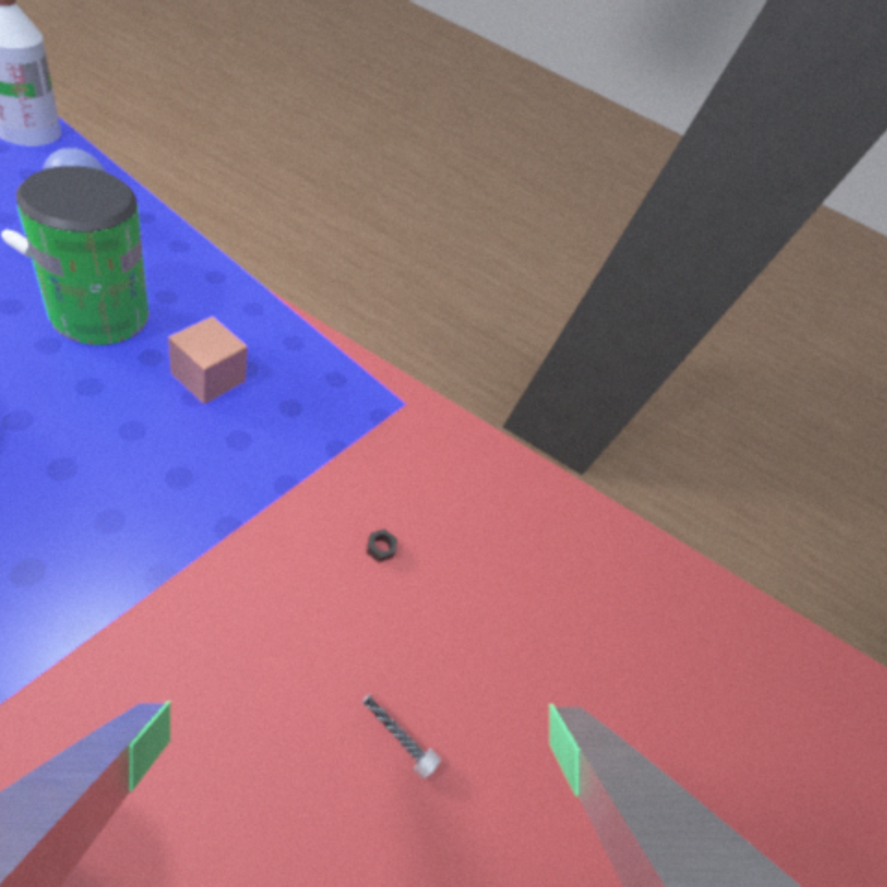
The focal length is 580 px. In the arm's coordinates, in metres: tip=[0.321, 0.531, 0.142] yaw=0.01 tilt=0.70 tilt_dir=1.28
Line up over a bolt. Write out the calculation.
Bolt: at (414, 749)
Going straight down, the gripper lands at: (288, 805)
Gap right in the image ≈ 0.066 m
Gap up in the image ≈ 0.029 m
Image right, in the arm's axes = (cos(yaw), sin(yaw)) = (cos(0.01), sin(0.01)) = (1.000, 0.010)
Image up, in the arm's axes = (-sin(yaw), cos(yaw)) = (-0.010, 1.000)
Move = gap right * image right + gap up * image up = 0.066 * (1.000, 0.010) + 0.029 * (-0.010, 1.000) = (0.066, 0.030) m
Target = tip + move = (0.321, 0.531) + (0.066, 0.030) = (0.387, 0.561) m
Length of the move = sqrt(0.066^2 + 0.030^2) = 0.072 m
Lined up before the move (within 0.02 m)? 0.072 >= 0.02, so no
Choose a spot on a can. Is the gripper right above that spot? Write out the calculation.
Can: at (85, 252)
Going straight down, the gripper lands at: (288, 805)
Gap right in the image ≈ -0.180 m
Gap up in the image ≈ 0.300 m
Image right, in the arm's axes = (cos(yaw), sin(yaw)) = (cos(0.01), sin(0.01)) = (1.000, 0.010)
Image up, in the arm's axes = (-sin(yaw), cos(yaw)) = (-0.010, 1.000)
Move = gap right * image right + gap up * image up = -0.180 * (1.000, 0.010) + 0.300 * (-0.010, 1.000) = (-0.183, 0.298) m
Target = tip + move = (0.321, 0.531) + (-0.183, 0.298) = (0.138, 0.829) m
Length of the move = sqrt((-0.183)^2 + 0.298^2) = 0.350 m
Lined up (within 0.02 m)? 0.350 >= 0.02, so no
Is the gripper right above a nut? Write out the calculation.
Nut: at (387, 540)
Going straight down, the gripper lands at: (288, 805)
Gap right in the image ≈ 0.050 m
Gap up in the image ≈ 0.162 m
Image right, in the arm's axes = (cos(yaw), sin(yaw)) = (cos(0.01), sin(0.01)) = (1.000, 0.010)
Image up, in the arm's axes = (-sin(yaw), cos(yaw)) = (-0.010, 1.000)
Move = gap right * image right + gap up * image up = 0.050 * (1.000, 0.010) + 0.162 * (-0.010, 1.000) = (0.048, 0.163) m
Target = tip + move = (0.321, 0.531) + (0.048, 0.163) = (0.369, 0.694) m
Length of the move = sqrt(0.048^2 + 0.163^2) = 0.170 m
Lined up (within 0.02 m)? 0.170 >= 0.02, so no
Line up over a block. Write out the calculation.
Block: at (207, 359)
Going straight down, the gripper lands at: (288, 805)
Gap right in the image ≈ -0.095 m
Gap up in the image ≈ 0.269 m
Image right, in the arm's axes = (cos(yaw), sin(yaw)) = (cos(0.01), sin(0.01)) = (1.000, 0.010)
Image up, in the arm's axes = (-sin(yaw), cos(yaw)) = (-0.010, 1.000)
Move = gap right * image right + gap up * image up = -0.095 * (1.000, 0.010) + 0.269 * (-0.010, 1.000) = (-0.098, 0.268) m
Target = tip + move = (0.321, 0.531) + (-0.098, 0.268) = (0.223, 0.799) m
Length of the move = sqrt((-0.098)^2 + 0.268^2) = 0.285 m
Lined up before the move (within 0.02 m)? 0.285 >= 0.02, so no
